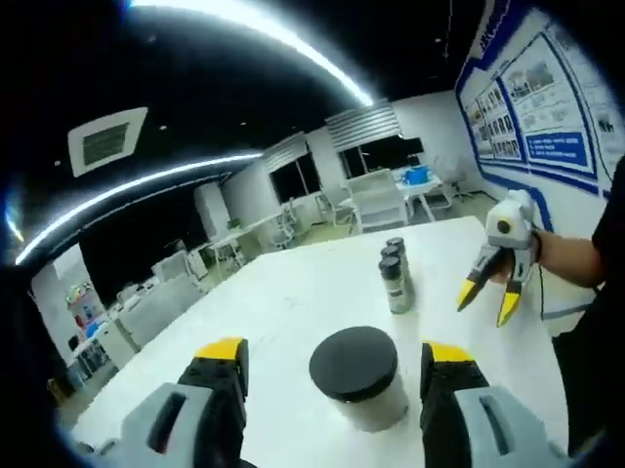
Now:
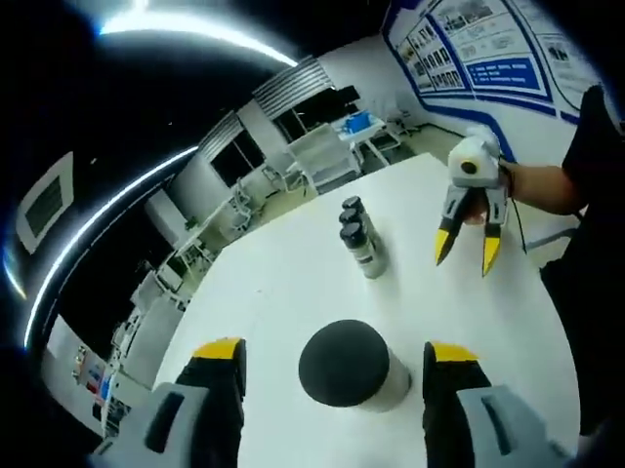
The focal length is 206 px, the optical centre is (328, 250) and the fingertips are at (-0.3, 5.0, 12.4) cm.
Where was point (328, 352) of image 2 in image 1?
[343, 349]
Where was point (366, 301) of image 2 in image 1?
[385, 330]
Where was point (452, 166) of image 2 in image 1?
[489, 223]
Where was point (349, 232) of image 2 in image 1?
[387, 264]
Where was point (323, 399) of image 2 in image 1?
[330, 390]
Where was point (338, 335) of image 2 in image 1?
[356, 337]
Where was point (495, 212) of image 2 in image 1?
[519, 270]
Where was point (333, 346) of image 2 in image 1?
[349, 345]
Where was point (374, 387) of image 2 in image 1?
[379, 388]
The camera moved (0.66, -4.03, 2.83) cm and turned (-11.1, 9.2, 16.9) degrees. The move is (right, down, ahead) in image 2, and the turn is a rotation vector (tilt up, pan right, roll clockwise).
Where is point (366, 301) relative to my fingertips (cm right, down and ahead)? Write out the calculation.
Match in image 1: (385, 330)
Lens distortion: too large to triangulate
Depth ≈ 34.9 cm
Right of the camera ≈ 6.8 cm
Down from the camera ≈ 9.0 cm
Offset = (right, down, depth) − fingertips = (6.8, 9.0, 34.9) − (-0.3, 5.0, 12.4) = (7.1, 4.0, 22.5) cm
Would the fingertips close on that exact spot? no
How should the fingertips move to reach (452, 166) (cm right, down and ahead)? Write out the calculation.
Match in image 1: (489, 223)
Lens distortion: too large to triangulate
Depth ≈ 23.3 cm
Right of the camera ≈ 17.5 cm
Down from the camera ≈ -11.9 cm
Offset = (right, down, depth) − fingertips = (17.5, -11.9, 23.3) − (-0.3, 5.0, 12.4) = (17.8, -16.9, 10.9) cm
Would the fingertips close on that exact spot? no
